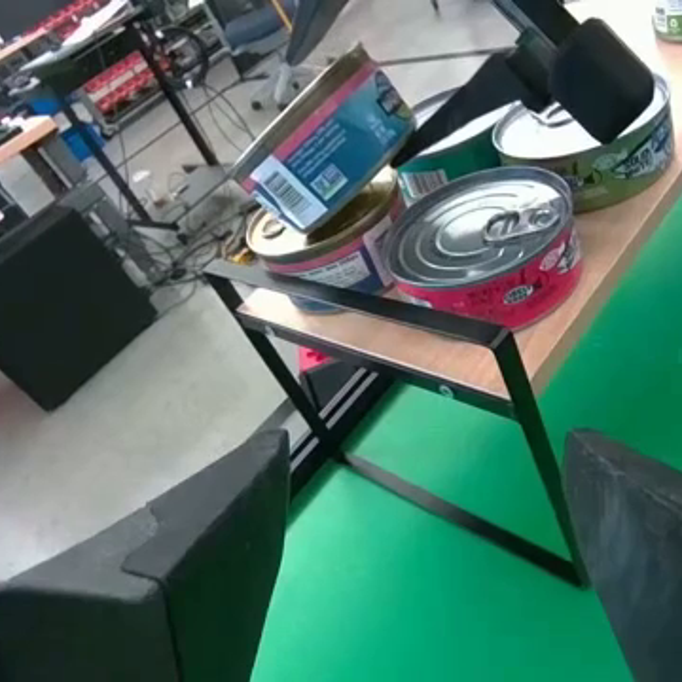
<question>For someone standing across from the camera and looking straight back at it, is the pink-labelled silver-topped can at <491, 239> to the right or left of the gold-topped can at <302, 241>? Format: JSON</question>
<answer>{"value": "left"}</answer>
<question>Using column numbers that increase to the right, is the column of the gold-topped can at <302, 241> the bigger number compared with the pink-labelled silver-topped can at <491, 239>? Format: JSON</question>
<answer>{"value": "no"}</answer>
